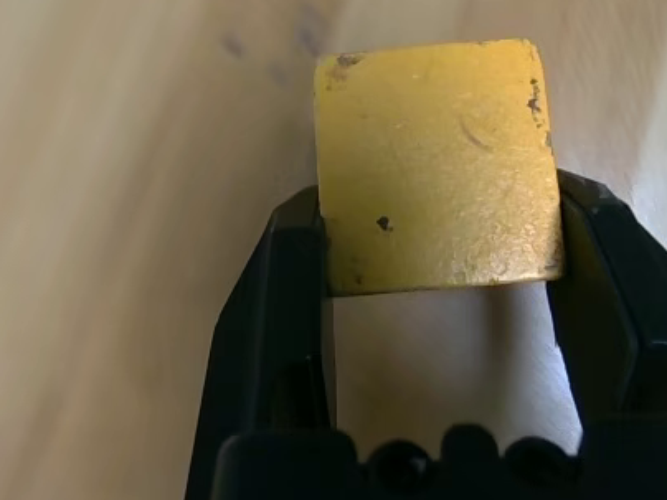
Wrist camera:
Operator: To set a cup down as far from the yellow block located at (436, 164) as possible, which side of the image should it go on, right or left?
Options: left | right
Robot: left
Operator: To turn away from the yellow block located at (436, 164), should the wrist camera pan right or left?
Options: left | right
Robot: left
